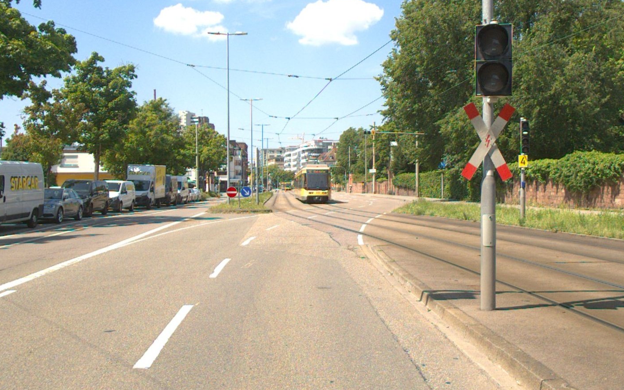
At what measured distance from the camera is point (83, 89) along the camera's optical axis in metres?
47.4

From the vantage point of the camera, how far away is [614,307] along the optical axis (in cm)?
811

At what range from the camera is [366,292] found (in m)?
10.0

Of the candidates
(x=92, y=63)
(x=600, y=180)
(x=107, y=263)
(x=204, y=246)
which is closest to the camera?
(x=107, y=263)

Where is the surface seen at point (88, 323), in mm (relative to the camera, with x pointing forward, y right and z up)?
(7910, -2455, -1349)

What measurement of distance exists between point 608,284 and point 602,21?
145 ft

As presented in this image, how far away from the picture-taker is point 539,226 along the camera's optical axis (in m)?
22.1

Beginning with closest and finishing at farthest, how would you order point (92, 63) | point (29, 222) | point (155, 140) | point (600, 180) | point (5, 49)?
point (5, 49) → point (29, 222) → point (600, 180) → point (92, 63) → point (155, 140)

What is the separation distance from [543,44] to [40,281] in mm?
39583

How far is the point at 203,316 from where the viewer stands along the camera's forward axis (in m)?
8.39

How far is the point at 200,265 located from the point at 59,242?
308 inches

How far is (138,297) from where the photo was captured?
31.6ft

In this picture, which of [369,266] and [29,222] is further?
[29,222]

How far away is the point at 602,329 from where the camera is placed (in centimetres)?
685

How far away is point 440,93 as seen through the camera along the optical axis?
51.0 metres

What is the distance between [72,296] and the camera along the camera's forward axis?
10.0m

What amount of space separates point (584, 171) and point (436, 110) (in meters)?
23.8

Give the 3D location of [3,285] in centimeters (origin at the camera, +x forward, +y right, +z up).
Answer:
(1097, -472, -132)

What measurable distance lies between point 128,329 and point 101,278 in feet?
15.0

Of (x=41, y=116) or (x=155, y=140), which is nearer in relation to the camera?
(x=41, y=116)

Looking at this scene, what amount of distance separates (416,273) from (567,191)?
2797 cm

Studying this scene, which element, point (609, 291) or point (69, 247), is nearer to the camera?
point (609, 291)

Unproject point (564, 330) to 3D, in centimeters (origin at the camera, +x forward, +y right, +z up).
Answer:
(686, 240, -123)
